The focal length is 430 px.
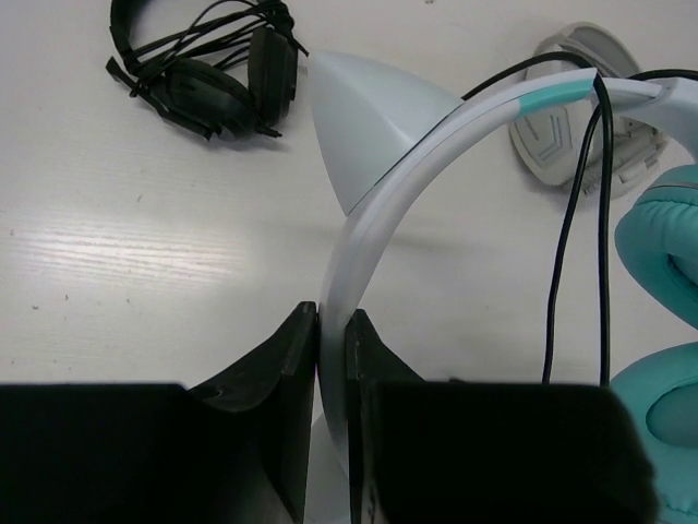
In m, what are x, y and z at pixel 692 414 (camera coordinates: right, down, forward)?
(0.119, 0.052, 0.148)

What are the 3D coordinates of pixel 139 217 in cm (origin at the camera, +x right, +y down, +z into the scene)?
(-19.8, -4.5, 40.2)

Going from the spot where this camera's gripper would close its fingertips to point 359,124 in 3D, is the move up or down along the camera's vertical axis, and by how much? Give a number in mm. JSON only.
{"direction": "up", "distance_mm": 57}

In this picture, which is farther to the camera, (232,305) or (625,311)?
(625,311)

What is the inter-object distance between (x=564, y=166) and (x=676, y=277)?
1.138ft

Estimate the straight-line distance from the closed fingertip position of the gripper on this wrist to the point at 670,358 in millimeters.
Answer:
129

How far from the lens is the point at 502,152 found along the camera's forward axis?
1.703ft

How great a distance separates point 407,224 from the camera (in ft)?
1.574

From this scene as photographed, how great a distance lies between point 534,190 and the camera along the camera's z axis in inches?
20.88

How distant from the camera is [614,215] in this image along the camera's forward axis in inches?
22.20

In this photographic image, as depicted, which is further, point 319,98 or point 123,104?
point 123,104

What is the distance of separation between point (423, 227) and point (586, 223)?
0.233 meters

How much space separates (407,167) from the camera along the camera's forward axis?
116 mm

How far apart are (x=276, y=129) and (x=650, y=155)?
1.323 feet

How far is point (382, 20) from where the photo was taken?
481 mm

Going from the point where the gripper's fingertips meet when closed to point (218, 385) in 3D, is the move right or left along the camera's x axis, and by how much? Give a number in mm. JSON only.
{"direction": "left", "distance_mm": 18}

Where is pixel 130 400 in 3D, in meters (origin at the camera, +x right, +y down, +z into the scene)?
(-0.017, 0.010, 0.033)

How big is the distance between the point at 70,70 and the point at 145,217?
149 millimetres

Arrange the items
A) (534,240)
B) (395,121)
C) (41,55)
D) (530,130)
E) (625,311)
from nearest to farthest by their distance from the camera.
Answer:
(395,121), (41,55), (530,130), (534,240), (625,311)

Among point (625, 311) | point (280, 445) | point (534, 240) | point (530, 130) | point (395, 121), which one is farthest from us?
point (625, 311)

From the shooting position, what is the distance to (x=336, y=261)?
5.00 inches

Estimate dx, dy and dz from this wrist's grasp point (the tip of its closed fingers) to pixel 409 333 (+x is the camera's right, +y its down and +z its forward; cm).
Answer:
(7.3, 5.8, 32.6)

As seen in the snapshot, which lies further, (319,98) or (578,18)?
(578,18)

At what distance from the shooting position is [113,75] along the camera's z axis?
0.379m

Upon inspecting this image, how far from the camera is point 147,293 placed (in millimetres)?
402

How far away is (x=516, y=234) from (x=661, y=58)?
35.9 centimetres

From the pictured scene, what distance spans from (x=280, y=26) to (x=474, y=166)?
26.2cm
